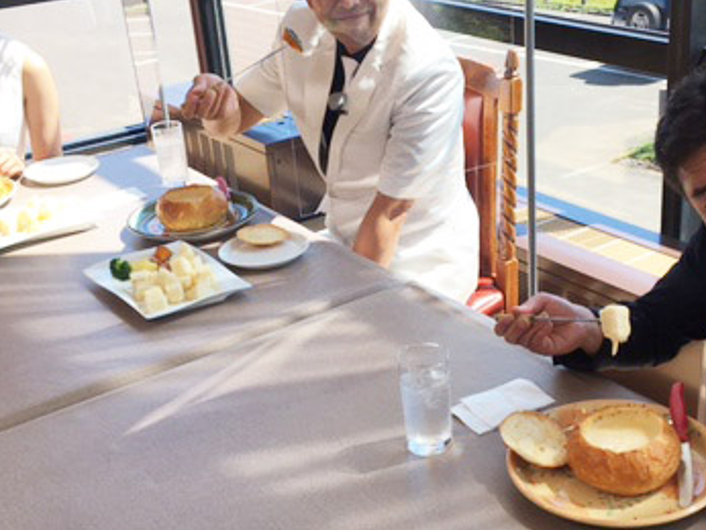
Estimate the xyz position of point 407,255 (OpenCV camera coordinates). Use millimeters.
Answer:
(125, -20, 2259)

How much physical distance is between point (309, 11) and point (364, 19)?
0.29 m

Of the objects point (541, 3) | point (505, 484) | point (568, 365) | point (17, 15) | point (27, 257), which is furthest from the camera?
point (17, 15)

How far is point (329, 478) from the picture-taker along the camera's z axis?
124 centimetres

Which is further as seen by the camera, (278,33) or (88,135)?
(88,135)

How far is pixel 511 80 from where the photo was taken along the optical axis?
2296 mm

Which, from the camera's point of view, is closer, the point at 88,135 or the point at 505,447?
the point at 505,447

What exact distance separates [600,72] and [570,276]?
922mm

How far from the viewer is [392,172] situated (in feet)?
7.12

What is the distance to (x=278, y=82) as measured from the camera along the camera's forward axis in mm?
2557

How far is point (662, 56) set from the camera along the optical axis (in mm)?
2722

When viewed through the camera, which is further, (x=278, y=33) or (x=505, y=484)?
(x=278, y=33)

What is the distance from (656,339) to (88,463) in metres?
0.86

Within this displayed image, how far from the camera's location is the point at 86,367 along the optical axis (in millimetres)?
1579

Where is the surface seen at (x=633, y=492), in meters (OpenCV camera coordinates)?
(0.33, 0.26, 1.12)

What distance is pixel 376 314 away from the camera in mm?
1682

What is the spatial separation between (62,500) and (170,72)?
170 inches

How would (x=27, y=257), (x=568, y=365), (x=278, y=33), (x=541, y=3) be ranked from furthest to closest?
(x=541, y=3) → (x=278, y=33) → (x=27, y=257) → (x=568, y=365)

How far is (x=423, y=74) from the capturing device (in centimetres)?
221

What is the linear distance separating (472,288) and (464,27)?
1.53m

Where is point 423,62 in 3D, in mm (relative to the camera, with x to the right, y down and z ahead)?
(158, -452, 2218)

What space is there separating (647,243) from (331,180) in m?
1.06

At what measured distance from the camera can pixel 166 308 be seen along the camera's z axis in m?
1.72
